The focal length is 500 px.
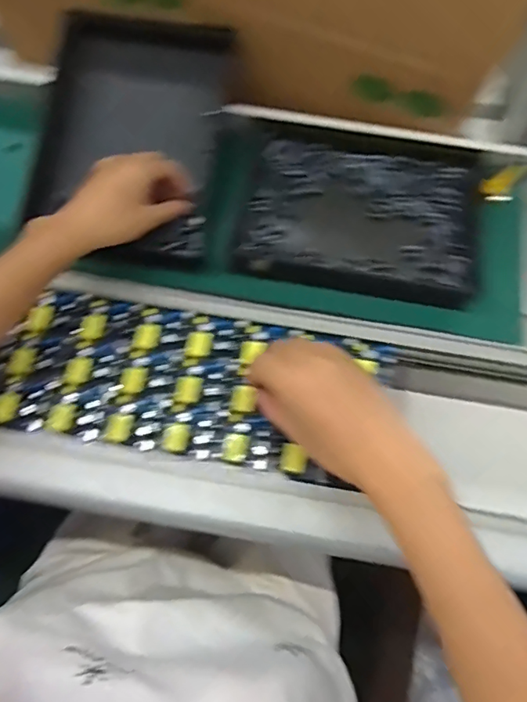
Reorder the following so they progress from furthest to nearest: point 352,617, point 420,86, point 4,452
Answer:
point 352,617 → point 420,86 → point 4,452

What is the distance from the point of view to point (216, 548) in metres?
0.562

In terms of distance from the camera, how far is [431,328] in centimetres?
46.4

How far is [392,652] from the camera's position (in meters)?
0.969

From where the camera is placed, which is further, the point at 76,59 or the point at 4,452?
the point at 76,59

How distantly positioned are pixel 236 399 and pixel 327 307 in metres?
0.128

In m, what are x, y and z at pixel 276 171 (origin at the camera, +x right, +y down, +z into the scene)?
(0.013, -0.181, 0.505)

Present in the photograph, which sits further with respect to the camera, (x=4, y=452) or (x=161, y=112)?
(x=161, y=112)

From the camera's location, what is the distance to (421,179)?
0.505m

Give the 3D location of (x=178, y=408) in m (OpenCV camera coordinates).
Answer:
(-0.072, 0.049, 0.426)

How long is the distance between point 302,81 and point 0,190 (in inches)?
13.25

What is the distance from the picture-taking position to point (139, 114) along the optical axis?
0.479 metres

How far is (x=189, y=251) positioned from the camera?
18.05 inches

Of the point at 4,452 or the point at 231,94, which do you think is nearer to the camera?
the point at 4,452

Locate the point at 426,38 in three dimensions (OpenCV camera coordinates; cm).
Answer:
(13.7, -26.3, 42.2)

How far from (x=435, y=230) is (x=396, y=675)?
2.850 ft

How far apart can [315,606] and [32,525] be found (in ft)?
1.017

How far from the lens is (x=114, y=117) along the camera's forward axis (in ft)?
1.547

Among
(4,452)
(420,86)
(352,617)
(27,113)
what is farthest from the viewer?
(352,617)

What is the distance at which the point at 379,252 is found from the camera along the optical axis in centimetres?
48.0

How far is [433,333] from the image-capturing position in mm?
462

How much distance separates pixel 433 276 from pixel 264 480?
0.241m

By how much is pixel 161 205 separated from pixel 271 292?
0.123m
